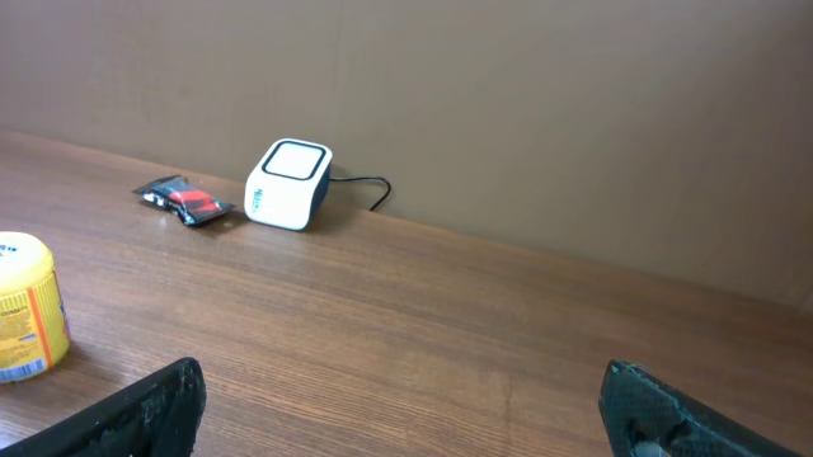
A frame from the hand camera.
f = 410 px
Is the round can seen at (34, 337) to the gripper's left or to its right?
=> left
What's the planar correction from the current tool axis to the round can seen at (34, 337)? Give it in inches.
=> left 9.9, down 4.4
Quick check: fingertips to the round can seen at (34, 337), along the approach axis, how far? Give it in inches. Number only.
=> 5.8
